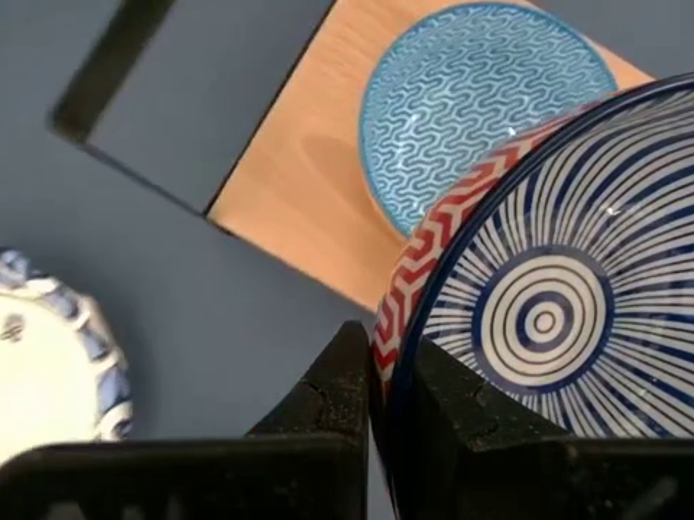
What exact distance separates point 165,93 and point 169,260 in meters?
0.106

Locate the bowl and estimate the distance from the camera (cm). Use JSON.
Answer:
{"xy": [544, 321], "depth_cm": 13.5}

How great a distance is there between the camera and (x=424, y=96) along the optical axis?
205 mm

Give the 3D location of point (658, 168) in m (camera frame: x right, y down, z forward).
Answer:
(0.079, -0.023, 0.119)

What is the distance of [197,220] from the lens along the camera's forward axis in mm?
289

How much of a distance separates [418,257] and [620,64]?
262 millimetres

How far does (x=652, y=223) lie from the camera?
12.9 centimetres

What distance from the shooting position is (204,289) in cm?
28.6

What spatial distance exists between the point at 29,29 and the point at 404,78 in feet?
0.819

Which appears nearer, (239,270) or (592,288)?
(592,288)

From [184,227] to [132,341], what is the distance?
7.6 cm

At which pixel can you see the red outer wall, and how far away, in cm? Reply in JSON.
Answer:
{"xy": [417, 266], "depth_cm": 8.9}

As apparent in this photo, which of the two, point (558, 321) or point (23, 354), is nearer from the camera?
point (558, 321)

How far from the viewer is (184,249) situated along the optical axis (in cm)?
28.7

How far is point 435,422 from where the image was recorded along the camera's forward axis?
0.067 metres

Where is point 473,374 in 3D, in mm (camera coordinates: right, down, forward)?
(21, 19, 79)

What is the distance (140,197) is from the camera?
0.941 feet

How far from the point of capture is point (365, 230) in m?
0.252
